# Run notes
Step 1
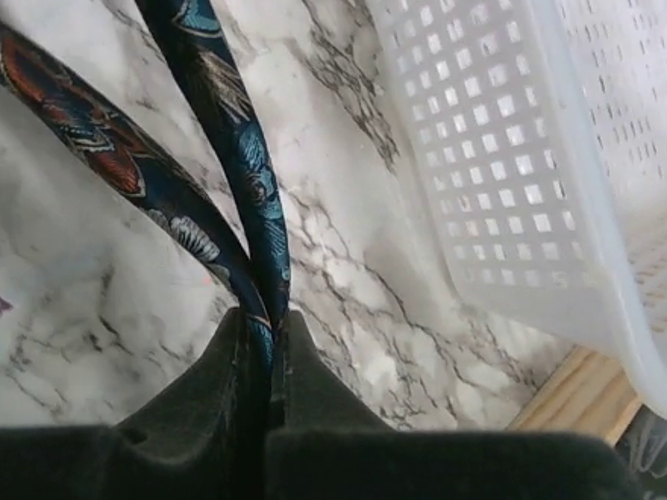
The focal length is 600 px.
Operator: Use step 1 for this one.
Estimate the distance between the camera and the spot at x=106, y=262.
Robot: 0.196 m.
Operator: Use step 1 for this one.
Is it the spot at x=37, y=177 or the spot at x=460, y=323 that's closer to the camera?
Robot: The spot at x=37, y=177.
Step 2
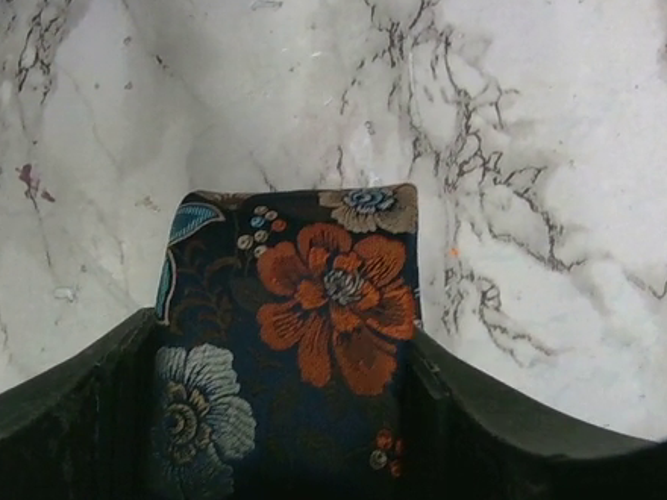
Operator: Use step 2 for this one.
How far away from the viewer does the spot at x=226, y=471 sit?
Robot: 0.098 m.
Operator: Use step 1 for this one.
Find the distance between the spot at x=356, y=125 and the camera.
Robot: 0.264 m.
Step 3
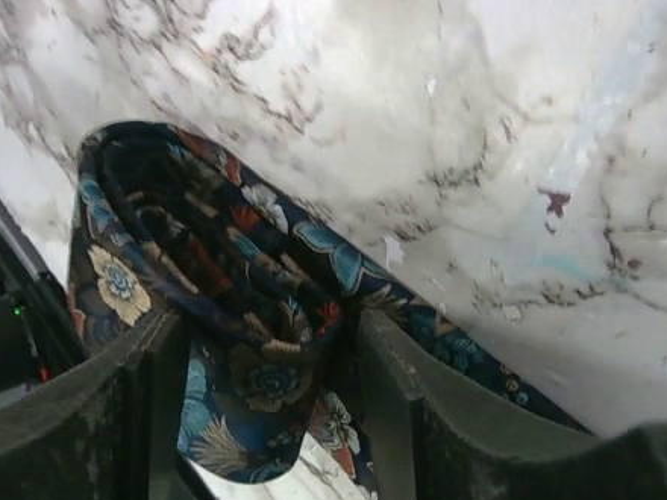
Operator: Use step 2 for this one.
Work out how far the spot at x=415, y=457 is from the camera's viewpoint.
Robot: 0.099 m.
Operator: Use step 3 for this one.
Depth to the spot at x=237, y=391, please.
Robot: 0.145 m.
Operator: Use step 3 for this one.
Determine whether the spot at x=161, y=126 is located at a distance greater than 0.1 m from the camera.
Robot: Yes.
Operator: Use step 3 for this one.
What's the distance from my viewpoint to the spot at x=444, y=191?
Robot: 0.143 m.
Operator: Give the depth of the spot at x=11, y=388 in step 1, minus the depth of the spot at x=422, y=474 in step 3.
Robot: 0.101 m.
